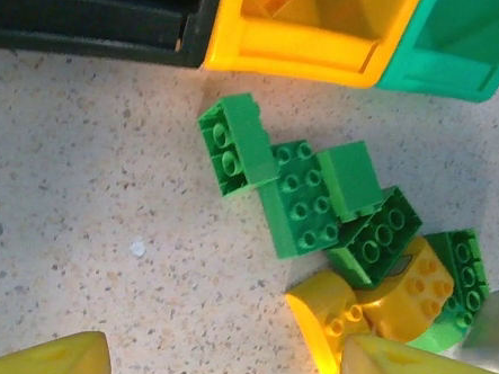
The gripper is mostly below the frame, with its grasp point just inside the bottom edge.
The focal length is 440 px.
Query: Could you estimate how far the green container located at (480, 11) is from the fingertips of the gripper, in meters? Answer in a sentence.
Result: The green container located at (480, 11) is located 0.351 meters from the end effector's fingertips.
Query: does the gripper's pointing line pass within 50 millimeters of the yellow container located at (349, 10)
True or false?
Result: False.
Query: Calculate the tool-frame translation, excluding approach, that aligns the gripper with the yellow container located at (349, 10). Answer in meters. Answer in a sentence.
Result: To line the gripper up with the yellow container located at (349, 10) in its own frame, it should move 0.079 meters to the right and 0.052 meters up.
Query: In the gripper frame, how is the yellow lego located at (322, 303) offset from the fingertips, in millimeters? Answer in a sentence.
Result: The hand-frame displacement from the fingertips to the yellow lego located at (322, 303) is 54 millimeters to the right, 89 millimeters down and 121 millimeters forward.
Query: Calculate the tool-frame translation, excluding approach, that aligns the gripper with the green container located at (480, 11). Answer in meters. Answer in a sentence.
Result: To line the gripper up with the green container located at (480, 11) in its own frame, it should move 0.191 meters to the right and 0.048 meters up.
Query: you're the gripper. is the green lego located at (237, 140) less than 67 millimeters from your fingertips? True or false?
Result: False.
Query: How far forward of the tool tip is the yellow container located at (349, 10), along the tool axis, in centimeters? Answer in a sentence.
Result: The remaining forward travel before the fingers are even with the yellow container located at (349, 10) is 24.0 centimeters.
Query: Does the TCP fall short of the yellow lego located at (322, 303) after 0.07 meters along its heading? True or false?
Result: True.
